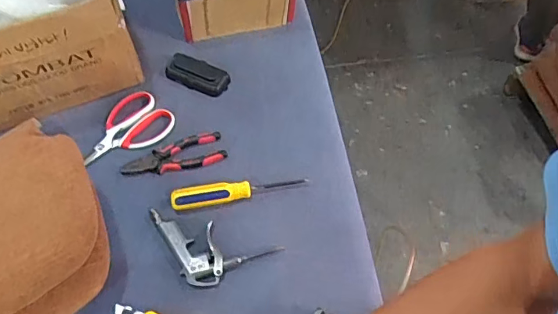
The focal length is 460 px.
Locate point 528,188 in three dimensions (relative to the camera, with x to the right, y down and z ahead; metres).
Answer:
(0.784, 0.100, 1.461)

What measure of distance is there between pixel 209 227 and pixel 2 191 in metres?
0.259

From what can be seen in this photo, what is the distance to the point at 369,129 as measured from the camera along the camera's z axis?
168.8 centimetres

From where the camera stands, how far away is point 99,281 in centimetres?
56.8

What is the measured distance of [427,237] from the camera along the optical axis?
148.6 centimetres

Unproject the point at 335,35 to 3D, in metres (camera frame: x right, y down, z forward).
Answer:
(0.264, -0.573, 2.185)

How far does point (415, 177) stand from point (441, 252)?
0.257m

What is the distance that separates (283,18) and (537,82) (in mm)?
982

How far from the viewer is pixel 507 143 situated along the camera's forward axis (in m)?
1.565

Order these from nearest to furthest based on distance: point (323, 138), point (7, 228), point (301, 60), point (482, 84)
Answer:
point (7, 228) → point (323, 138) → point (301, 60) → point (482, 84)

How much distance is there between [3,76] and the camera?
2.131 feet

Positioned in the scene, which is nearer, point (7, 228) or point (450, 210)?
point (7, 228)

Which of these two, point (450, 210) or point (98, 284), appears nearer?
point (98, 284)

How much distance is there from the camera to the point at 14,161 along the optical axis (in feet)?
1.840

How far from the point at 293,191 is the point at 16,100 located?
44.0 centimetres

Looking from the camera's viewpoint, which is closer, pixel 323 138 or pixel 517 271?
pixel 517 271

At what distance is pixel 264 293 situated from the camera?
626mm

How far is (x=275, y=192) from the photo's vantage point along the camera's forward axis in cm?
70.0

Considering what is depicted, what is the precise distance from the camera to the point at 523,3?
1853 millimetres

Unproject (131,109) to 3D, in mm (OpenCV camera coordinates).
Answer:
(-245, -79, 773)

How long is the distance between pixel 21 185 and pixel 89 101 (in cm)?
25.8

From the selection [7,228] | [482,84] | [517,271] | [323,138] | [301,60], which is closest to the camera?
[517,271]

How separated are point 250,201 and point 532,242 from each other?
0.398 m
